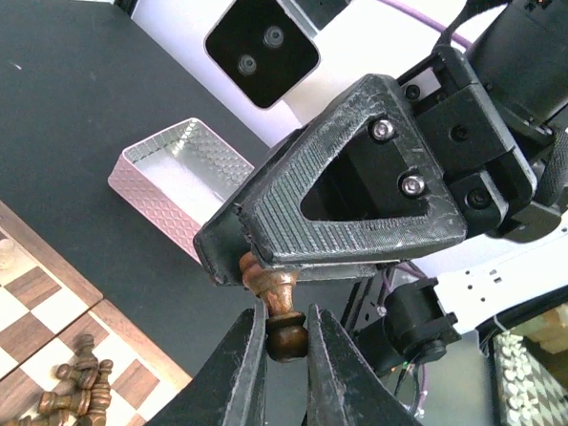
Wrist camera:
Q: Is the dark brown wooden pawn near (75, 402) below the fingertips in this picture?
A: Yes.
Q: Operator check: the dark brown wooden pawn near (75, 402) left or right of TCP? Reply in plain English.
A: Measured against the claw, the dark brown wooden pawn near (75, 402) lies left.
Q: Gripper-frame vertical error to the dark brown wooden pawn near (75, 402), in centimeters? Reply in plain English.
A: For the arm to point straight at the dark brown wooden pawn near (75, 402), its up/down shift in the gripper's frame is 17.5 centimeters down.
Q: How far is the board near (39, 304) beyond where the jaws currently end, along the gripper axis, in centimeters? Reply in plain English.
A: Along the gripper's pointing direction, the board near (39, 304) lies ahead of the fingertips by 16.2 centimeters.
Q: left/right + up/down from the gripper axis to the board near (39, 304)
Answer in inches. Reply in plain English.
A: To line the gripper up with the board near (39, 304) in its own frame, it should move 8.1 inches to the left and 5.4 inches down.
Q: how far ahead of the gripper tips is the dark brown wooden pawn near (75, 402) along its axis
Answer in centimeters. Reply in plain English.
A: Along the gripper's pointing direction, the dark brown wooden pawn near (75, 402) lies ahead of the fingertips by 10.2 centimeters.
